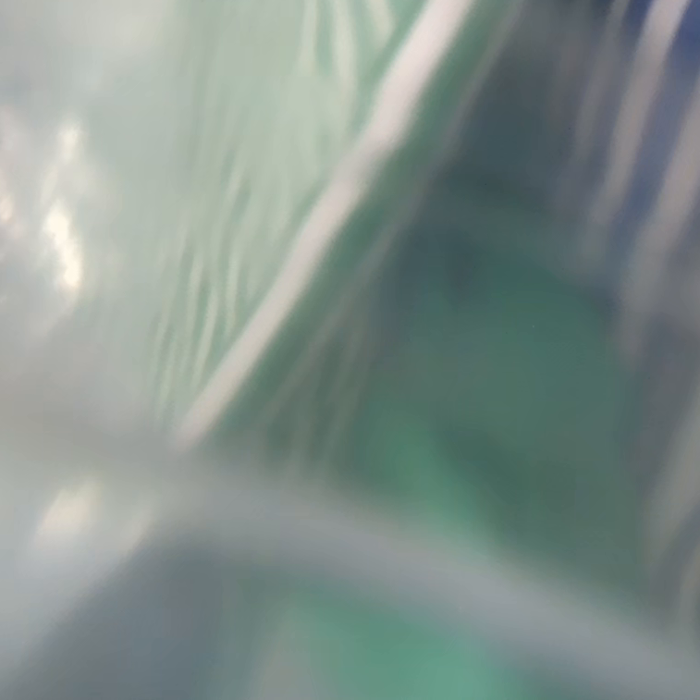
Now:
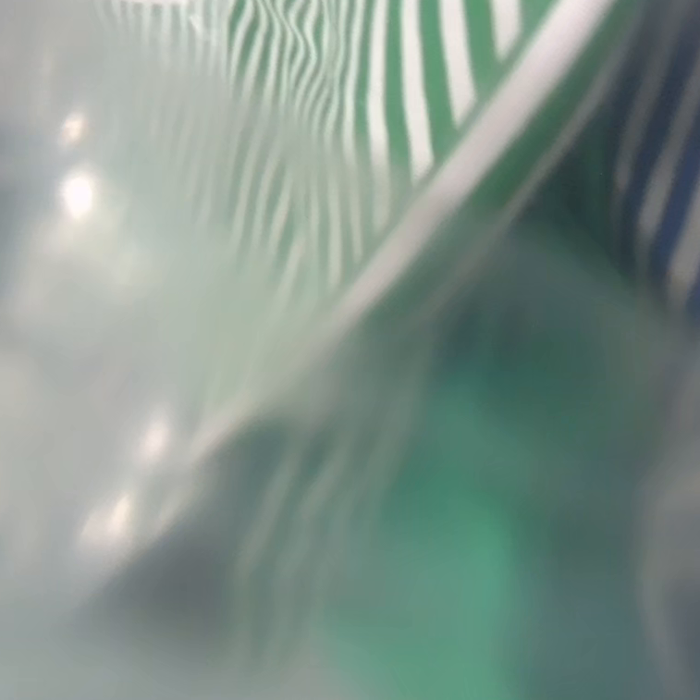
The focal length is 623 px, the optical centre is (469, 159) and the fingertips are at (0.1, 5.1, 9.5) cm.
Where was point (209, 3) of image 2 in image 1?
out of view
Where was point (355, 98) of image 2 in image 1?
[294, 53]
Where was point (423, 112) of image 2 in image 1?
[351, 57]
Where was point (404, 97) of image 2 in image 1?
[334, 45]
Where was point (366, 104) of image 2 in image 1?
[304, 58]
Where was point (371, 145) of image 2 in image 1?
[309, 98]
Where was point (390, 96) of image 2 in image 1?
[323, 46]
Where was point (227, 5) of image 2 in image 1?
out of view
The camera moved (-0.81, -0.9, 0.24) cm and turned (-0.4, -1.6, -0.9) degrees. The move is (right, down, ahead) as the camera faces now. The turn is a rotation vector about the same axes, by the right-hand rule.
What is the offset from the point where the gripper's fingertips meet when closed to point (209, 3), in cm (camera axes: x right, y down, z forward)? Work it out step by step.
Same point in image 1: out of view, so can't triangulate
Estimated depth ≈ 15.9 cm
Right of the camera ≈ -6.6 cm
Down from the camera ≈ -3.7 cm
Offset = (right, down, depth) - fingertips = (-6.6, -3.7, 15.9) - (0.1, 5.1, 9.5) = (-6.7, -8.8, 6.4) cm
Between the fingers? no
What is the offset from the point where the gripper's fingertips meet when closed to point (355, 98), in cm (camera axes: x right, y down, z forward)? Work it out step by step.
Same point in image 1: (294, 53)
Lens distortion: small
Corrected for the turn = (294, 53) rotated by (0.4, 1.6, 0.9) degrees = (314, 47)
Shift in y = 47 - 98 = -51 px
Pixels from centre = 47 - 159 = -112 px
Depth = (focal length · move down - pixels from centre · move ahead) / shift = (623 · (-0.9) - (-112) · 0.24) / (-51) = (-560.7 - (-26.88)) / (-51) = -533.82 / (-51) = 10.5 cm
Right of the camera = (x - centre x) · depth / focal length = (355 - 469) · 10.5 / 623 = -1.9 cm
Down from the camera = (y - centre y) · depth / focal length = (98 - 159) · 10.5 / 623 = -1.0 cm
Offset = (right, down, depth) - fingertips = (-1.9, -1.0, 10.5) - (0.1, 5.1, 9.5) = (-2.0, -6.1, 1.0) cm
Between the fingers? no
